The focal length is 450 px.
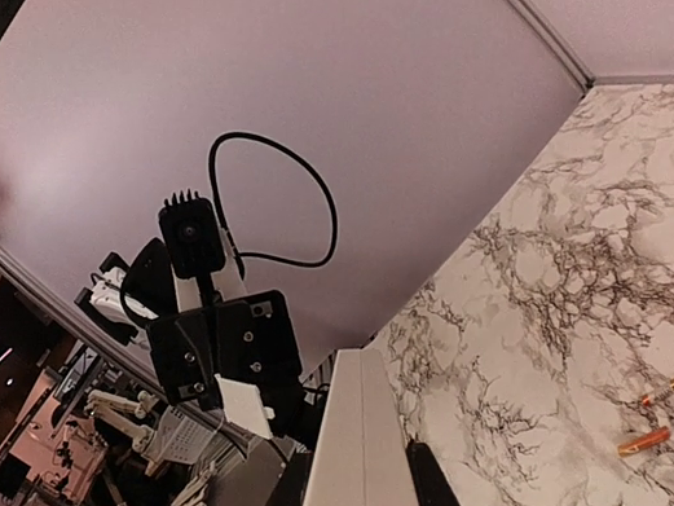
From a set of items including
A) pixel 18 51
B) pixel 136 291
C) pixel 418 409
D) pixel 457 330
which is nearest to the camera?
pixel 136 291

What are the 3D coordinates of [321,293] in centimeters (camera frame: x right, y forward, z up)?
(-2.9, 82.2, -7.4)

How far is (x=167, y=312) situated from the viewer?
35.4 centimetres

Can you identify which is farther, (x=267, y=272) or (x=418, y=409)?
(x=267, y=272)

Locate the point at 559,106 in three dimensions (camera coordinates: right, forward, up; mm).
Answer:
(433, 763, 283)

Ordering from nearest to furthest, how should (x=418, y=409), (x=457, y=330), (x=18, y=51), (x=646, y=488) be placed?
1. (x=646, y=488)
2. (x=418, y=409)
3. (x=457, y=330)
4. (x=18, y=51)

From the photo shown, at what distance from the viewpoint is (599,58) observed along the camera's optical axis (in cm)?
65.8

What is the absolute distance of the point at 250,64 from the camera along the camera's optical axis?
0.697 m

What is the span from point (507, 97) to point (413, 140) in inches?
8.01

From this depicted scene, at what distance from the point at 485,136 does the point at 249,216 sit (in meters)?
0.452

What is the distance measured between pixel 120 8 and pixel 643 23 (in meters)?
0.849

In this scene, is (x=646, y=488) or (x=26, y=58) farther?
(x=26, y=58)

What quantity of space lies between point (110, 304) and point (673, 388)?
2.023ft

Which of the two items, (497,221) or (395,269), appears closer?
(497,221)

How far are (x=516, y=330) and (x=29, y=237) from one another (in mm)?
866

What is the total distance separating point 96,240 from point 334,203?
452mm

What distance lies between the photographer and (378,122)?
0.745 m

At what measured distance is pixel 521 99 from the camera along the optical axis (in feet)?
2.474

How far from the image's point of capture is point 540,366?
0.419 metres

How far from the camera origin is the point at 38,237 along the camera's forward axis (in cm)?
74.3

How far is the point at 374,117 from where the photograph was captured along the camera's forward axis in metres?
0.742

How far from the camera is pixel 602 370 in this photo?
0.348 meters

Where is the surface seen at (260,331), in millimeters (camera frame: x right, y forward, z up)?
(-52, 298, -54)
